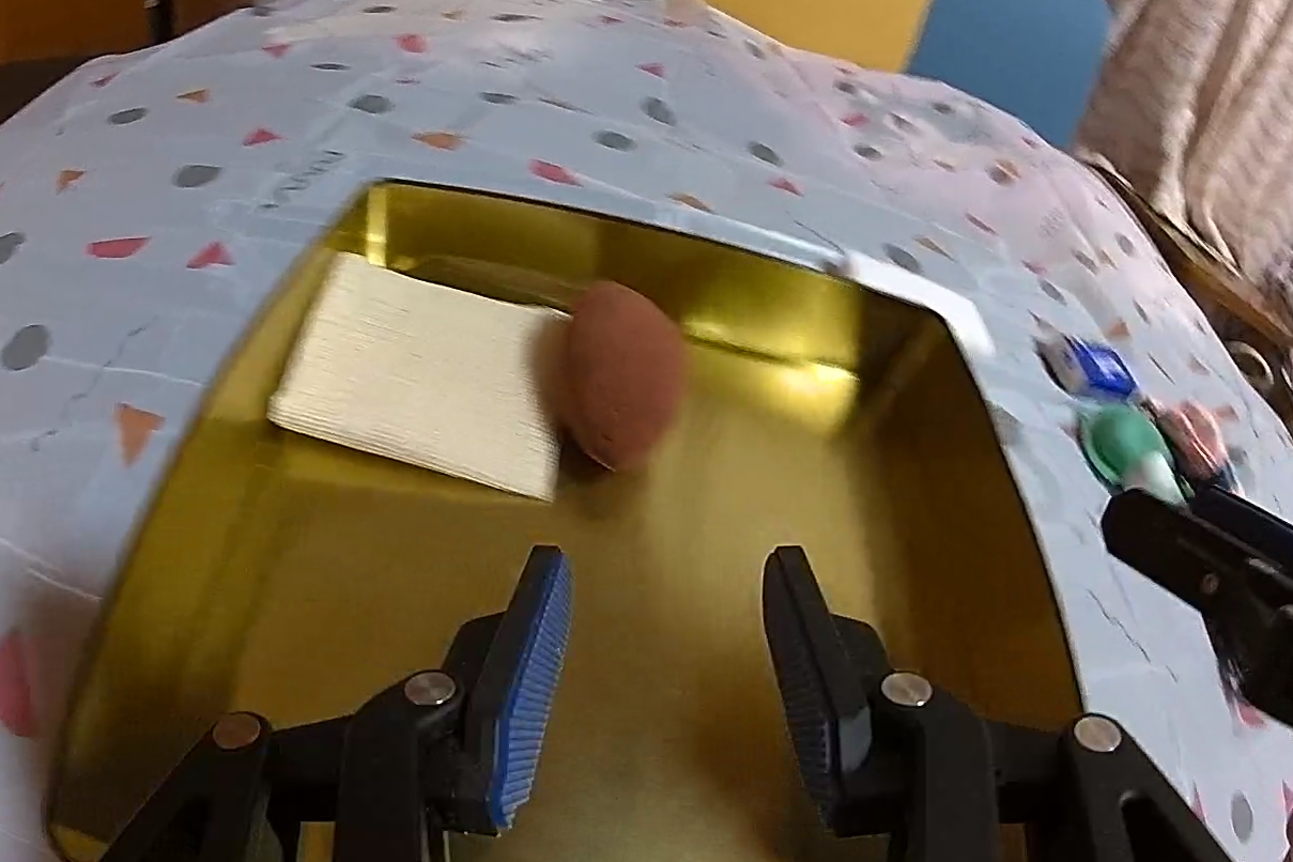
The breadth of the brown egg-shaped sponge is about 5 cm.
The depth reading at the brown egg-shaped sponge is 23 cm.
